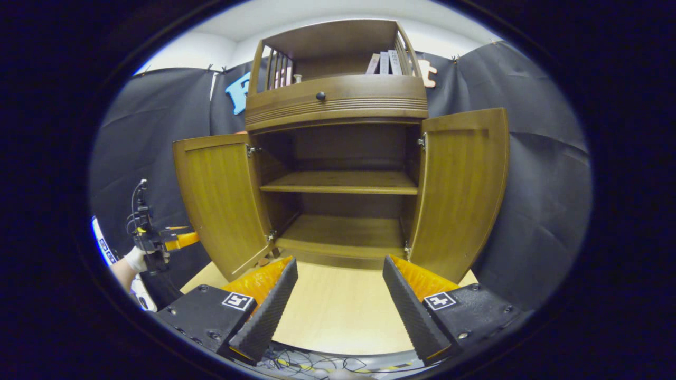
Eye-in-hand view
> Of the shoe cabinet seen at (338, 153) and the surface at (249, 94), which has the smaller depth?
surface at (249, 94)
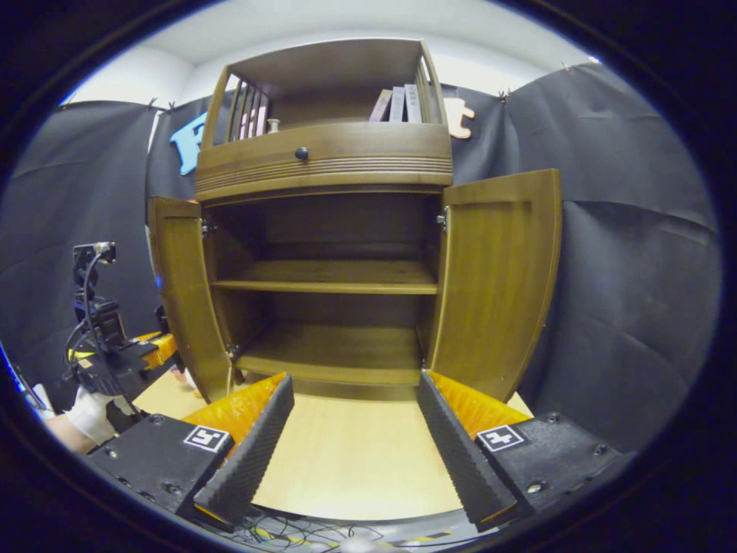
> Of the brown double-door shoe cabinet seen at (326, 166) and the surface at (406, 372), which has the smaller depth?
brown double-door shoe cabinet seen at (326, 166)
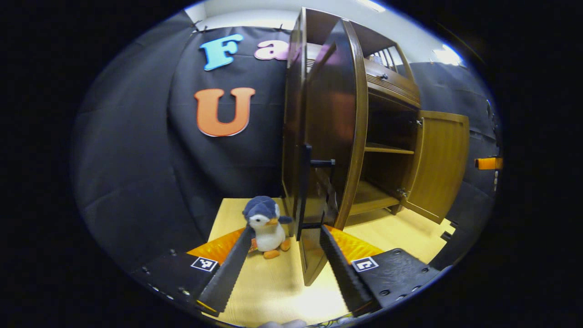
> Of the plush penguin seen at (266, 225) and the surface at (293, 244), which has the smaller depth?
plush penguin seen at (266, 225)
